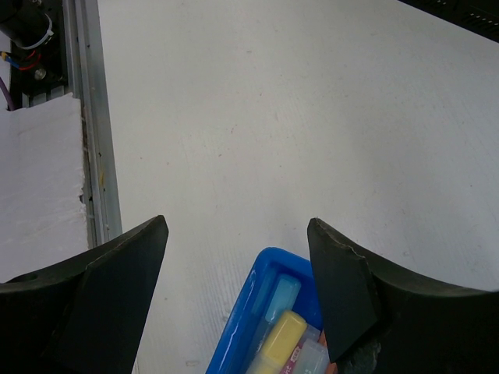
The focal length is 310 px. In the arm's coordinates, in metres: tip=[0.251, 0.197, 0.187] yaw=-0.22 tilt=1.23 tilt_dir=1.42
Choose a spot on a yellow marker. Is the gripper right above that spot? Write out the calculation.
Yellow marker: pixel (274, 354)
Where the gripper would land: (262, 251)
Offset right in the image ≈ 0.004 m
Offset up in the image ≈ -0.077 m
Image right, in the arm's axes = (cos(yaw), sin(yaw)) = (cos(-0.22), sin(-0.22)) = (0.976, -0.218)
Image up, in the arm's axes = (-sin(yaw), cos(yaw)) = (0.218, 0.976)
Move = offset right · image right + offset up · image up = 0.004 · (0.976, -0.218) + (-0.077) · (0.218, 0.976) = (-0.013, -0.076) m
Target = tip + move = (0.251, 0.197) + (-0.013, -0.076) = (0.238, 0.121) m
Distance to move = √((-0.013)² + (-0.076)²) = 0.077 m
Lined up (within 0.02 m)? 0.077 ≥ 0.02, so no
